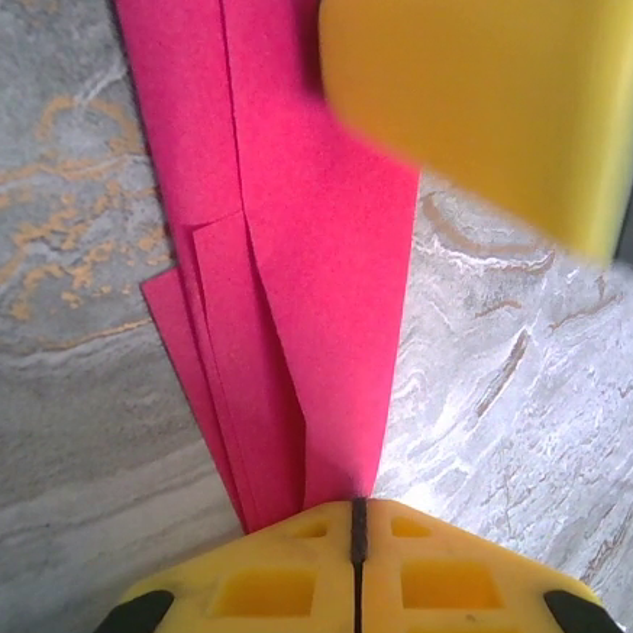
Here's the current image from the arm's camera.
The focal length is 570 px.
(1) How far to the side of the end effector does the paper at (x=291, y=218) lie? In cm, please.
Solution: 0.9 to the left
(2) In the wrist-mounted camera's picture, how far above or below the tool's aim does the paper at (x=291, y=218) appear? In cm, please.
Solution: 5.2 up
